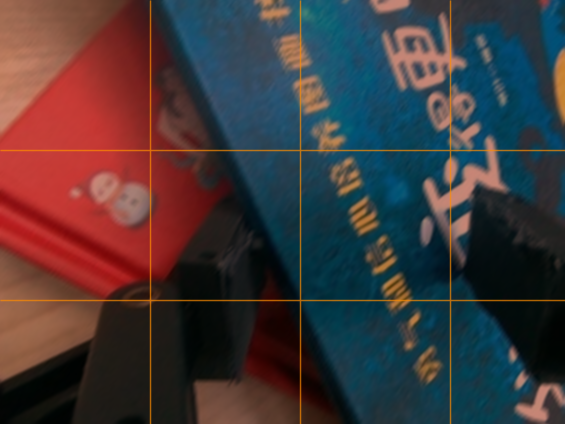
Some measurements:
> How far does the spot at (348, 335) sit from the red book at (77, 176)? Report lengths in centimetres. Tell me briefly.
distance from the red book at (77, 176) to the spot at (348, 335) is roughly 6.6 centimeters
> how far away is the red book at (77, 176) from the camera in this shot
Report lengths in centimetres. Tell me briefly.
The red book at (77, 176) is at a depth of 9.5 centimeters.
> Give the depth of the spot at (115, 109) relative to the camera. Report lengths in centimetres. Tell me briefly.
The spot at (115, 109) sits 10.0 centimeters from the camera.
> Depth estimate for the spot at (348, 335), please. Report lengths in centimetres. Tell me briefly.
The spot at (348, 335) sits 8.3 centimeters from the camera.
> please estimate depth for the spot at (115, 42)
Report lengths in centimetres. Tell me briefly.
The depth of the spot at (115, 42) is 10.2 centimeters.
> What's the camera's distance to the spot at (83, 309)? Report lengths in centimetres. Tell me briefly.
In this image, the depth of the spot at (83, 309) is roughly 10.3 centimeters.
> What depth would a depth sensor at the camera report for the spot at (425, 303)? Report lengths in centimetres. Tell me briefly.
The camera is separated from the spot at (425, 303) by 9.2 centimeters.
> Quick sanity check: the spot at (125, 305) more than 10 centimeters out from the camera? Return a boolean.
false
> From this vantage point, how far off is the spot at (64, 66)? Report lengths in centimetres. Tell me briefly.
From the lens, the spot at (64, 66) is about 10.7 centimeters away.
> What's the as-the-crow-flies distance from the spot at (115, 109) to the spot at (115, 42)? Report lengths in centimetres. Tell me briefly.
From the spot at (115, 109) to the spot at (115, 42) it is 1.6 centimeters.
